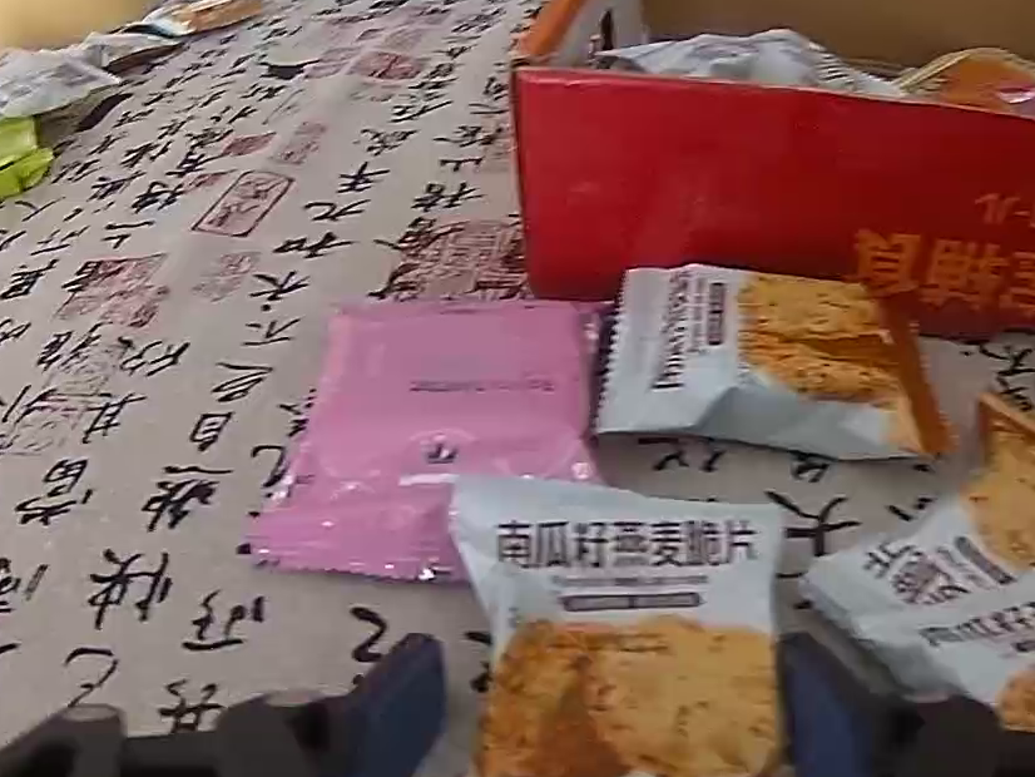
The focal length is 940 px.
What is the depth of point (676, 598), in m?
0.14
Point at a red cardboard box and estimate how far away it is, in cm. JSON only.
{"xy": [1001, 221], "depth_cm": 21.6}
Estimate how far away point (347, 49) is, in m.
0.44
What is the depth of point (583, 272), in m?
0.25
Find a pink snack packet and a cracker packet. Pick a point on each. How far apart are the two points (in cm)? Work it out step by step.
Pink snack packet: pixel (430, 396), depth: about 19.6 cm
Cracker packet: pixel (743, 356), depth: about 19.9 cm
Gap across the image: about 6.7 cm
Depth gap = 19.9 - 19.6 = 0.3 cm
Distance = sqrt(gap across the image^2 + depth gap^2) = sqrt(6.7^2 + 0.3^2) = 6.7 cm
